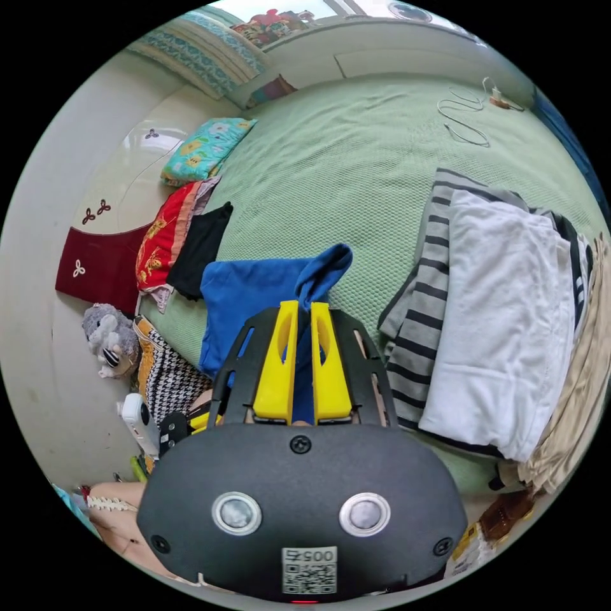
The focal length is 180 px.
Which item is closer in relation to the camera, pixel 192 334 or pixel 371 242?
pixel 371 242

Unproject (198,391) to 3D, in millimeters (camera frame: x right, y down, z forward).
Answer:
(-538, 396, 721)

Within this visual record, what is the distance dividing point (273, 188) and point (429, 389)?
534 millimetres

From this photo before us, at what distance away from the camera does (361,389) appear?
0.07m

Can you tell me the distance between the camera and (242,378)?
2.73 inches

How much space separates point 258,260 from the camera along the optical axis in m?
0.35

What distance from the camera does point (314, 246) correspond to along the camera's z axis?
12.59 inches

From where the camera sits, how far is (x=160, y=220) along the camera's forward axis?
55.4 cm

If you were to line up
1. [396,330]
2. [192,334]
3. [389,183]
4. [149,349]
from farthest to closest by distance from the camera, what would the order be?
[149,349], [192,334], [389,183], [396,330]

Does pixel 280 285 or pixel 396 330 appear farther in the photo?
pixel 280 285

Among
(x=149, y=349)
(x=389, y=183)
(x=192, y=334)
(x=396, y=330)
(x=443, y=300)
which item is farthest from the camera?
(x=149, y=349)

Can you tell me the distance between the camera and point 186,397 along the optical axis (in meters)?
0.68

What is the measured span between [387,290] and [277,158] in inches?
20.79

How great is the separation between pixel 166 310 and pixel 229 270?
0.43 meters

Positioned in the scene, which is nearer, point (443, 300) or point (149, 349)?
point (443, 300)

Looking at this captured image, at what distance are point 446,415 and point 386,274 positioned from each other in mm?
209

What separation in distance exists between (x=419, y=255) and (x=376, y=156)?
27.1cm

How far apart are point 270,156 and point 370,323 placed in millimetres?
624

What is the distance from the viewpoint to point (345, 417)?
60 mm

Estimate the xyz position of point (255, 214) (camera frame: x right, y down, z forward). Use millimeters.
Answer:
(-138, -247, 416)

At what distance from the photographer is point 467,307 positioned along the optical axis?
15.1cm

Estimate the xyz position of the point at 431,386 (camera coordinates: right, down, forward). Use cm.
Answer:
(14.5, 9.0, 16.8)

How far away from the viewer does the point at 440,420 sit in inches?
5.90
